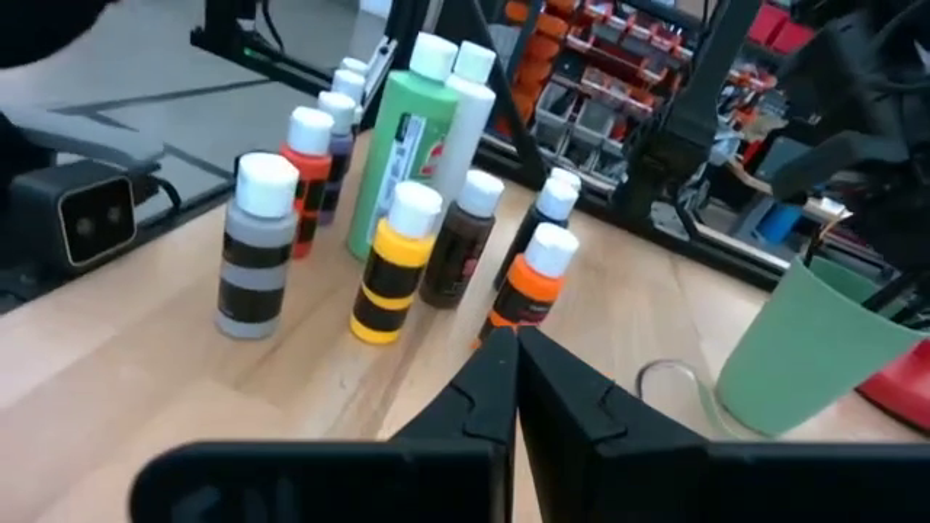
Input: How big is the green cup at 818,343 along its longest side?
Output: It comes to about 0.132 m.
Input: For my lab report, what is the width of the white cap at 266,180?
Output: Somewhere near 0.025 m.
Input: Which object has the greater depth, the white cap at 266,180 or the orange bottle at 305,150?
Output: The orange bottle is more distant.
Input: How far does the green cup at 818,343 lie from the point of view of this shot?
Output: Around 0.304 m.
